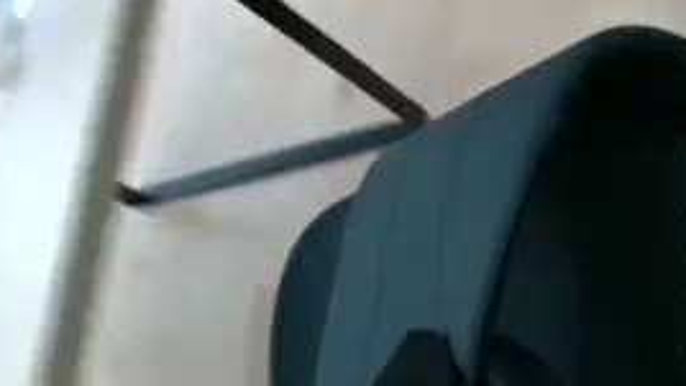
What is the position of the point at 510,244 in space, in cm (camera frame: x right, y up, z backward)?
(2.0, -0.6, -9.6)

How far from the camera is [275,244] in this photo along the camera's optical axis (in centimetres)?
38.7

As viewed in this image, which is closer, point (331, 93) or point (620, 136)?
point (620, 136)

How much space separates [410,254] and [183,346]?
0.307 meters

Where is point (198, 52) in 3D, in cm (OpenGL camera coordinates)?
(-8.3, 8.1, -49.1)

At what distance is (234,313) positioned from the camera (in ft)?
1.274

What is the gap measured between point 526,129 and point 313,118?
304 mm

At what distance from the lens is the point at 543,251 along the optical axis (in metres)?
0.141

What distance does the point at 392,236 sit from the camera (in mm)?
124

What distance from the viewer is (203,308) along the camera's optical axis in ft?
1.326

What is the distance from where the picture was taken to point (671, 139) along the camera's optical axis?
13.6 centimetres

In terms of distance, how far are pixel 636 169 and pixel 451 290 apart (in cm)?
5.3

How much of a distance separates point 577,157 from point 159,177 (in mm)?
357

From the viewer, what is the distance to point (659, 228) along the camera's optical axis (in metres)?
0.133

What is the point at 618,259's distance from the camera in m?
0.134

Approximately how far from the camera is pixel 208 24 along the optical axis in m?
0.496

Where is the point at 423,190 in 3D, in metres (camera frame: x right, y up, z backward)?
(0.012, 0.000, -0.120)

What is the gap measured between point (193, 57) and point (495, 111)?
0.402 meters
